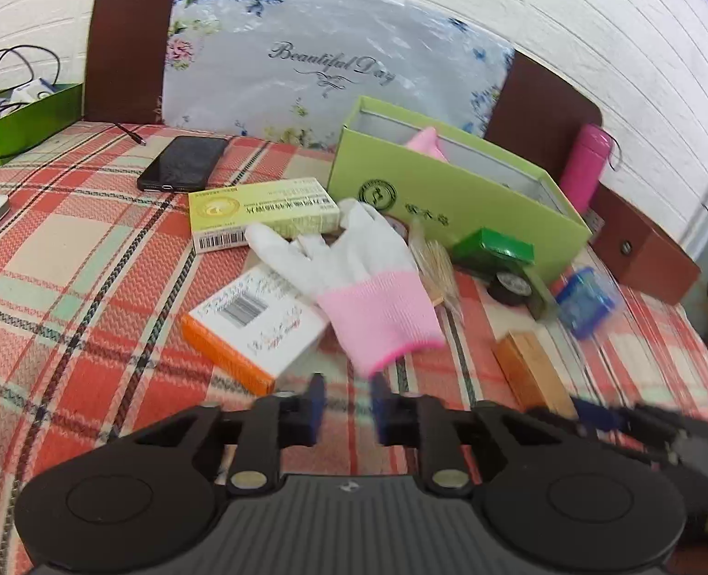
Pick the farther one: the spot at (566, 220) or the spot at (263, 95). The spot at (263, 95)
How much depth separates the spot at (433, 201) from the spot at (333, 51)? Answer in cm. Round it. About 7 cm
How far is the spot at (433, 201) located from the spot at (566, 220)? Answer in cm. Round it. About 14 cm
